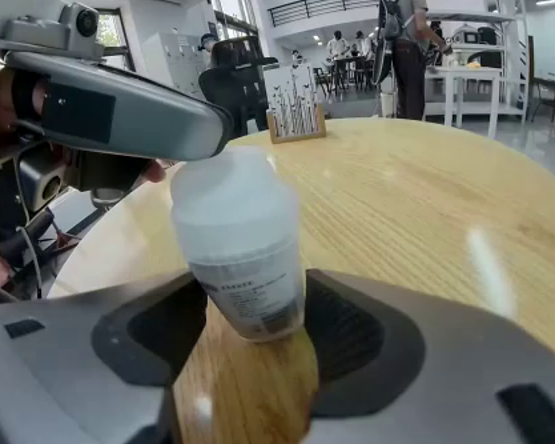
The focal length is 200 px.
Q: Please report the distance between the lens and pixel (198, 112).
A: 2.8 inches.
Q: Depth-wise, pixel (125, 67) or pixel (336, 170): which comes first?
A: Pixel (336, 170).
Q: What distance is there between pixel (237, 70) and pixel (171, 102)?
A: 46.4 inches.
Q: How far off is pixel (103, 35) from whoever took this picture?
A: 54.7 inches.
